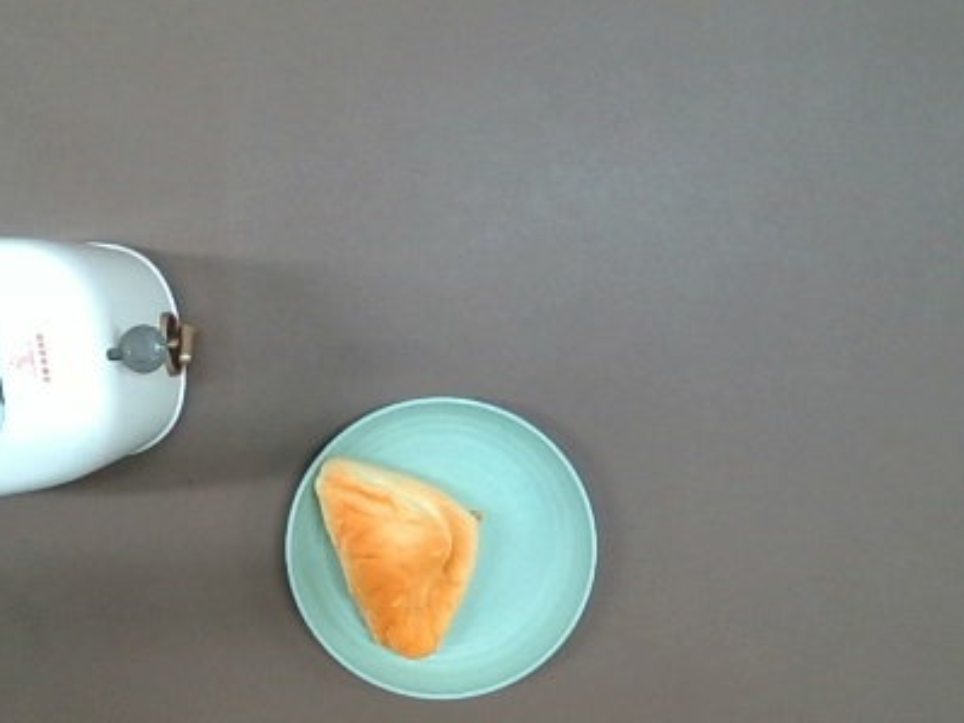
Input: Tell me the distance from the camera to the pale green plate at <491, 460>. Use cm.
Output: 60.4 centimetres
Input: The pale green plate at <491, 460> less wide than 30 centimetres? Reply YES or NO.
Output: YES
